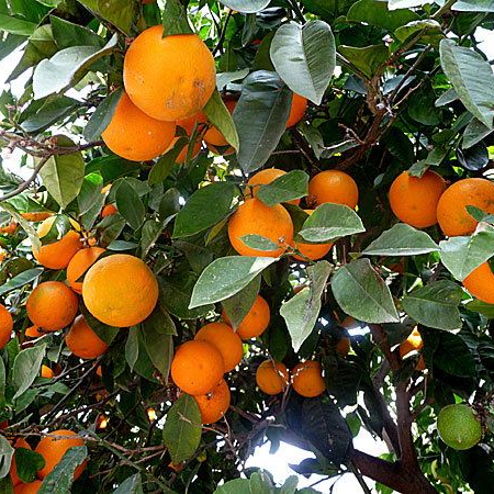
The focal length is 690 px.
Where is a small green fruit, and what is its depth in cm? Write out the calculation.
Pixel: (459, 426)
Edge pixels: (445, 407), (473, 445)
Size in pixels = √((473 - 445)² + (445 - 407)²) = 47 px
True size ≈ 5.7 cm
Depth = focal length × true size / size in pixels = 690 × 5.7 / 47 = 83.7 cm
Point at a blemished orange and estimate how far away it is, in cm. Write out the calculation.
Pixel: (169, 74)
Edge pixels: (128, 47), (208, 100)
Size in pixels = √((208 - 128)² + (100 - 47)²) = 96 px
True size ≈ 7.4 cm
Depth = focal length × true size / size in pixels = 690 × 7.4 / 96 = 53.2 cm
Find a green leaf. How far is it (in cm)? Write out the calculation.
Pixel: (260, 118)
Edge pixels: (249, 172), (269, 73)
Size in pixels = √((269 - 249)² + (172 - 73)²) = 101 px
True size ≈ 9.3 cm
Depth = focal length × true size / size in pixels = 690 × 9.3 / 101 = 63.5 cm
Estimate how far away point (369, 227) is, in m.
0.88
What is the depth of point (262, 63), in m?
0.70
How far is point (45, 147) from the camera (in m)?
0.59
